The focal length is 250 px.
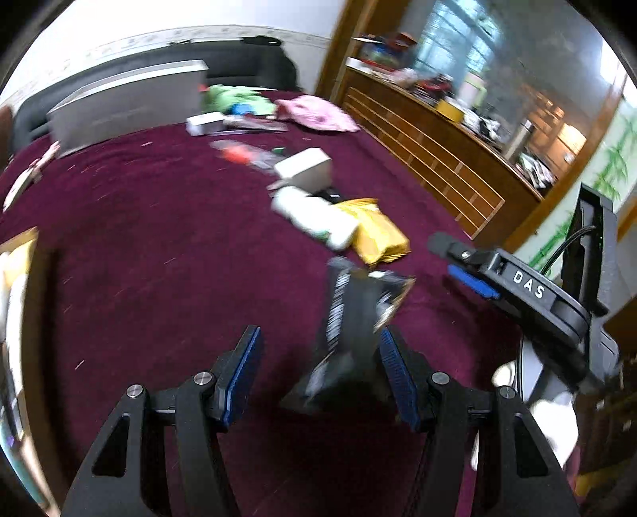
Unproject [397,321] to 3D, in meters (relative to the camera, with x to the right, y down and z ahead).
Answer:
(0.067, 0.045, 0.200)

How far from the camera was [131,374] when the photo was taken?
11.5 cm

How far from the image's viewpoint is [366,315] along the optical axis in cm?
15.2

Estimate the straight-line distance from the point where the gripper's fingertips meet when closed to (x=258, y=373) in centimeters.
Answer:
5.5

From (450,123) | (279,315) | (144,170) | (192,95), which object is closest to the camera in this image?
(279,315)

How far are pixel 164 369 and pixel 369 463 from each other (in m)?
0.152

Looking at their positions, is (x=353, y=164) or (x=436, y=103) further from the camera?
(x=436, y=103)

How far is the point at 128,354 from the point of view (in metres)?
0.122

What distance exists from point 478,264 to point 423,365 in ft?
0.291

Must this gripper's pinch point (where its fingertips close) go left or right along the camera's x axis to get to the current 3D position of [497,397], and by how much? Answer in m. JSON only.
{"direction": "right", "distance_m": 0.062}

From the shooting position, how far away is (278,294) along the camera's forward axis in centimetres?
18.6

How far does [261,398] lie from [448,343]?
0.171 metres

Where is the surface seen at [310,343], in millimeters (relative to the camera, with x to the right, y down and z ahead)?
(-6, 53, 170)

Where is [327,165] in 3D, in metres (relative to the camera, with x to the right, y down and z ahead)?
(0.008, -0.106, 0.233)

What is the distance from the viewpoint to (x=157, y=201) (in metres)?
0.206

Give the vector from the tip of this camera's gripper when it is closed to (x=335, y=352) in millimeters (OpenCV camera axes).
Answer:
(10, 15, 8)

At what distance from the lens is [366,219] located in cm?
22.5

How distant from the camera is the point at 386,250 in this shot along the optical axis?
22.0 centimetres

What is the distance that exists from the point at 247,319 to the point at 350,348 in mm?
76

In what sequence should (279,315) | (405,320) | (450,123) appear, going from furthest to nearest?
(450,123), (405,320), (279,315)

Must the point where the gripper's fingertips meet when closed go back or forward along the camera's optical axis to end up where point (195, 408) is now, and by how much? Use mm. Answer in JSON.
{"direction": "back", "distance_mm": 72}

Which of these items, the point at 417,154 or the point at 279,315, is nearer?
the point at 279,315

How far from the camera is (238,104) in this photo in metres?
0.361

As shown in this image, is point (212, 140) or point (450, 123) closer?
point (212, 140)

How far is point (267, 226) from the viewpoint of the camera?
225 mm

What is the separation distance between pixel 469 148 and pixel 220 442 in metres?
0.947

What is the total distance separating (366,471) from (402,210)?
0.293m
